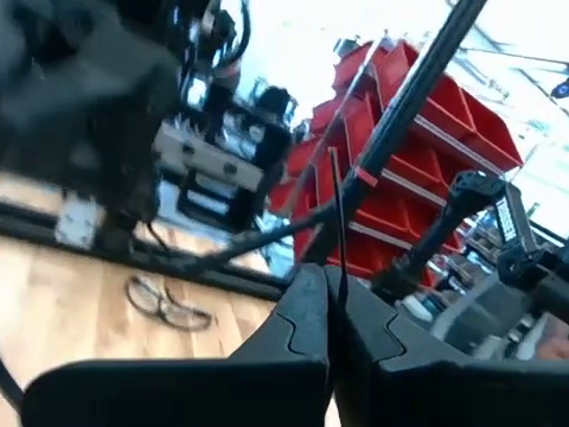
what is distance of the wooden table located at (50, 314) to the camera
Answer in a sentence. -> As far as I can tell, the wooden table located at (50, 314) is 48.3 cm from the camera.
how far apart the point at (314, 45) and the wooden table located at (50, 314)
Answer in a sentence. -> The distance from the point at (314, 45) to the wooden table located at (50, 314) is 392.7 cm.
When you look at this picture and think about how far things are from the camera, which would you say is nearer, the point at (36, 361) or the point at (197, 295)? Answer in a sentence. -> Of the two, the point at (36, 361) and the point at (197, 295), the one nearest the camera is the point at (36, 361).
please estimate depth for the point at (157, 72)
Answer in a sentence. -> The camera is separated from the point at (157, 72) by 13.5 cm.
How much distance separates the camera from the point at (241, 242)? Tell me briefly. -> The camera depth at the point at (241, 242) is 71.6 cm.
I'd like to know the distance between the point at (25, 228) and the point at (197, 295). Answer in a sentence. -> The 3D distance between the point at (25, 228) and the point at (197, 295) comes to 28.4 cm.
